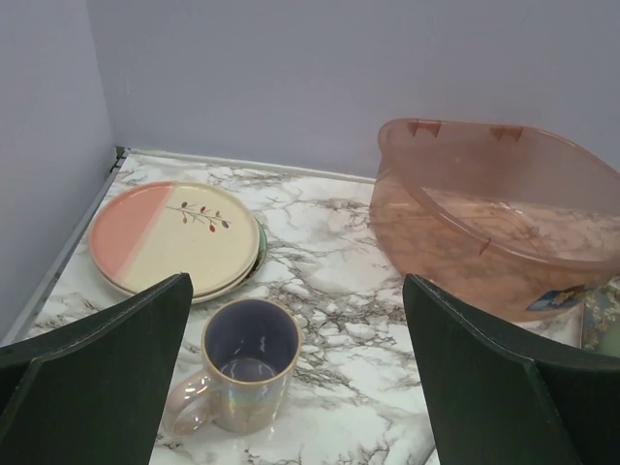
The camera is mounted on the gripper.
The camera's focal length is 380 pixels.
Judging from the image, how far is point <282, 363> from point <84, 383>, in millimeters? 305
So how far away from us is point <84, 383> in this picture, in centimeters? 8.2
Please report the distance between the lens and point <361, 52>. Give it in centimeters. 60.2
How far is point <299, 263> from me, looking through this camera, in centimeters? 56.2
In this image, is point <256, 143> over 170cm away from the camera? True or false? false
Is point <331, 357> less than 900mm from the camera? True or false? true
